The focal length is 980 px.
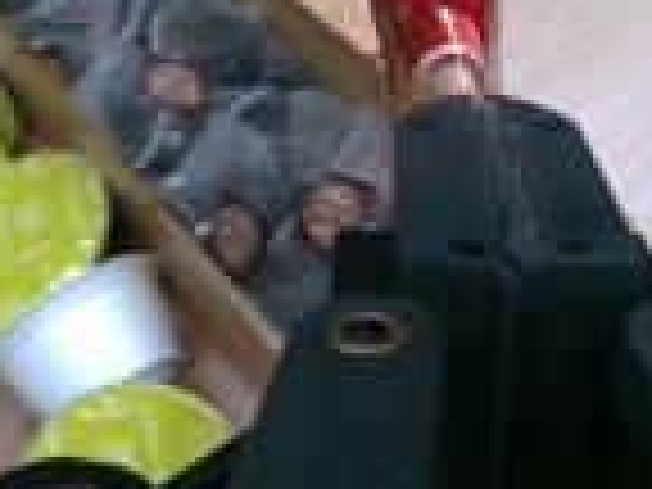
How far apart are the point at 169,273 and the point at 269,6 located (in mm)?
83

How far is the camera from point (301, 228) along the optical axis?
9.38 inches

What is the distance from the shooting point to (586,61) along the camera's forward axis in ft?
1.12

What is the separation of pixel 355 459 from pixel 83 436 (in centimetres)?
18.3

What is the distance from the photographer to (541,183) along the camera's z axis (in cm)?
9.1

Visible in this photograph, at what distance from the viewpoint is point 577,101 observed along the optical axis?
0.33 m

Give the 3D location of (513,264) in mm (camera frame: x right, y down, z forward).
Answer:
(16, 2, 81)

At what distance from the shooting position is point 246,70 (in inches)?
11.08

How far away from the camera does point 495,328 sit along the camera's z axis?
8.1 centimetres

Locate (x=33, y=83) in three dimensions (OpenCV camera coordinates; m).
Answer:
(-0.082, -0.046, 0.279)

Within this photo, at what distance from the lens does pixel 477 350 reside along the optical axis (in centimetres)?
8.2

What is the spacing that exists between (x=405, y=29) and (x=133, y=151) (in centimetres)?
15.4

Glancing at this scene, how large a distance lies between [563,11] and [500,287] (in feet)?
0.99

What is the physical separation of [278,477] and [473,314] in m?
0.03

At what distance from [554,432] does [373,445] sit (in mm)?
26

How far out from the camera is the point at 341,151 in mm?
241

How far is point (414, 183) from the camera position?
3.60 inches

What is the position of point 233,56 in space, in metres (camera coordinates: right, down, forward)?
(-0.026, -0.055, 0.282)
